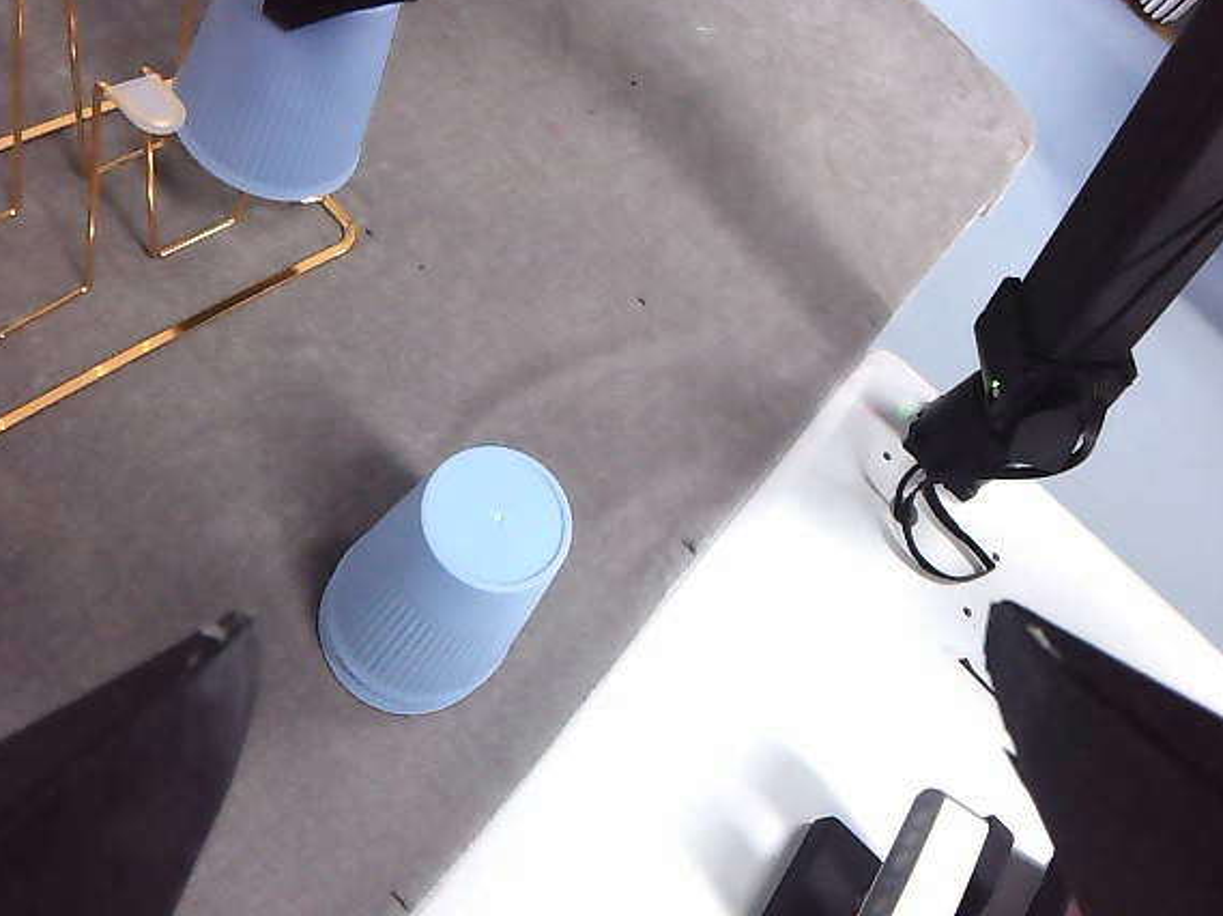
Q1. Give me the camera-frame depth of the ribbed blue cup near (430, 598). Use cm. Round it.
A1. 35 cm

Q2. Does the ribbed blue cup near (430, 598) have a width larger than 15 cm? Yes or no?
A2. No

